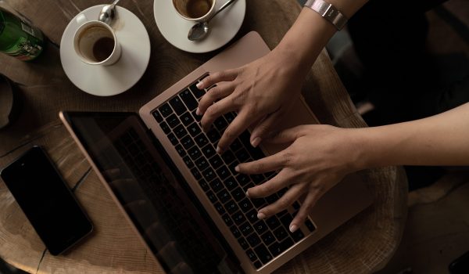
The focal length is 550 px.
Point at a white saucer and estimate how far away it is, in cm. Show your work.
Pixel: (116, 70)
Opposite edges: (69, 78), (147, 33)
Size in the image = sqrt((147 - 69)^2 + (78 - 33)^2) = 90 px
Real size: about 13.2 cm
Depth = focal length * real size / size in the image = 550 * 13.2 / 90 = 80.7 cm
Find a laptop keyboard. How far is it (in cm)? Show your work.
Pixel: (227, 178)
Opposite edges: (171, 99), (282, 252)
Size in the image = sqrt((282 - 171)^2 + (252 - 99)^2) = 189 px
Real size: about 27.4 cm
Depth = focal length * real size / size in the image = 550 * 27.4 / 189 = 79.7 cm
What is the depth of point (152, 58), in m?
0.839
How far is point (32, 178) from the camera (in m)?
0.840
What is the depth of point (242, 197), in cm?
80.0
